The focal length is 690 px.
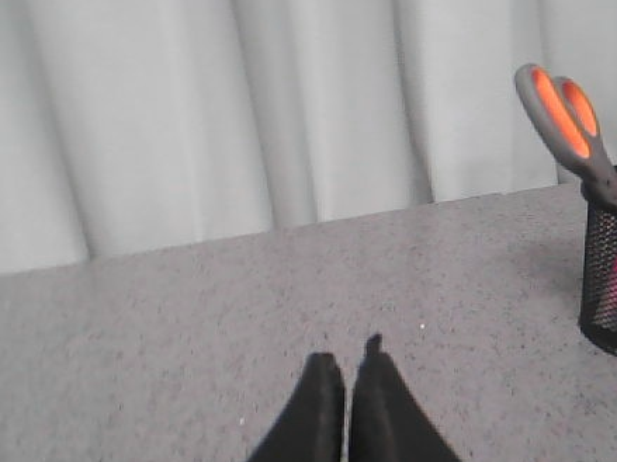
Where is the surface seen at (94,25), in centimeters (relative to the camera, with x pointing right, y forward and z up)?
(-16.7, 55.2, 16.1)

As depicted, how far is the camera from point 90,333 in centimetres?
49.3

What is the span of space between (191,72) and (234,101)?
0.143 ft

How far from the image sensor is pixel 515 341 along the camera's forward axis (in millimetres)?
434

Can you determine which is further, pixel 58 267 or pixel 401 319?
pixel 58 267

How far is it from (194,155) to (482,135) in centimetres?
26.4

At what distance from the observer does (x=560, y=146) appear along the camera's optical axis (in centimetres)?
38.9

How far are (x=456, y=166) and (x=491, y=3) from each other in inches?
5.92

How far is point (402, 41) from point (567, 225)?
0.22m

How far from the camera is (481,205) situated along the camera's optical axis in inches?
25.10

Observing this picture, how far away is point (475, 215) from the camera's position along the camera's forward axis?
619 mm

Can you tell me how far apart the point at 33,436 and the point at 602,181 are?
0.35 m

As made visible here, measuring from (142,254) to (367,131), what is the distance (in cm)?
22.3

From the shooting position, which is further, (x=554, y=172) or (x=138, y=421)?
(x=554, y=172)

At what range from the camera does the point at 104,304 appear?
0.53 metres

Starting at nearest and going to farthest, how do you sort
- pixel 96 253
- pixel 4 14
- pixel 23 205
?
pixel 4 14 → pixel 23 205 → pixel 96 253

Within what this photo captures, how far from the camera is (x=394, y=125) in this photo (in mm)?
623

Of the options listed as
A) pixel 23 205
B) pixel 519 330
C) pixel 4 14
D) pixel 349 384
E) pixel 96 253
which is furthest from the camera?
pixel 96 253

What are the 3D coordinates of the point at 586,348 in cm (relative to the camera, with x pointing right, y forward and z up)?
(17.0, 42.0, -7.2)

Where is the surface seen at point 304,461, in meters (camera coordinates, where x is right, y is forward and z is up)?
(0.000, 0.080, -0.026)

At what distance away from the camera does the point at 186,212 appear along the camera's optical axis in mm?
605

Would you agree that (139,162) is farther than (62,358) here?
Yes

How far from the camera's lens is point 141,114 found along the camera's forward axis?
0.58 metres
